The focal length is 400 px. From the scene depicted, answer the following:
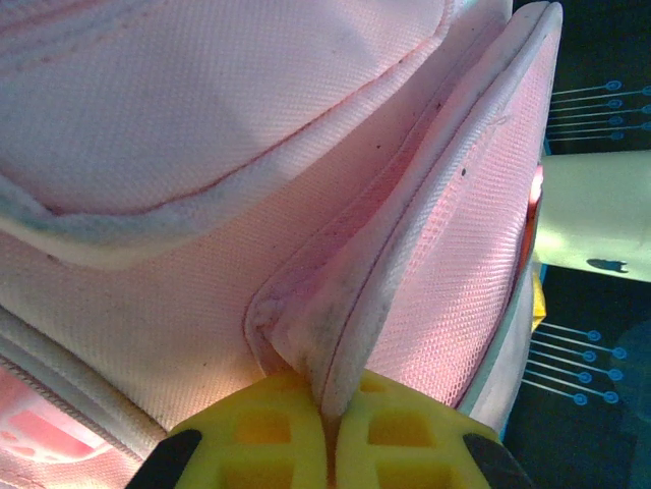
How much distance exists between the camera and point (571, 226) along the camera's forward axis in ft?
1.49

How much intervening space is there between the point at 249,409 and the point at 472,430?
38 millimetres

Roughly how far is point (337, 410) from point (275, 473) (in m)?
0.02

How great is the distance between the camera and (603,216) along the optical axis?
1.429 ft

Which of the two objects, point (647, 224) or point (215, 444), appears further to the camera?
point (647, 224)

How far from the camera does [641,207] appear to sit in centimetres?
41.5

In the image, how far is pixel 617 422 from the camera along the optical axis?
2.000ft

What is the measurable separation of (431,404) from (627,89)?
25.18 inches

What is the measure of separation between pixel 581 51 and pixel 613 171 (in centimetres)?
17.2

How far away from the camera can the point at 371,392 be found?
0.239 ft

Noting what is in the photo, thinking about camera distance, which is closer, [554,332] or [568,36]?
[568,36]

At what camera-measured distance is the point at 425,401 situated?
73 millimetres

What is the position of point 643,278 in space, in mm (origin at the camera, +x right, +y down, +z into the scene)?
(370, 40, 456)

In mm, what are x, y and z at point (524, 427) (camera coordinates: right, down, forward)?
(341, 314, 672)

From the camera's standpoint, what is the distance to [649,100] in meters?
0.53

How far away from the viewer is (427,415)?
0.07 m

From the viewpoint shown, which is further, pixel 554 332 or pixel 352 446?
pixel 554 332
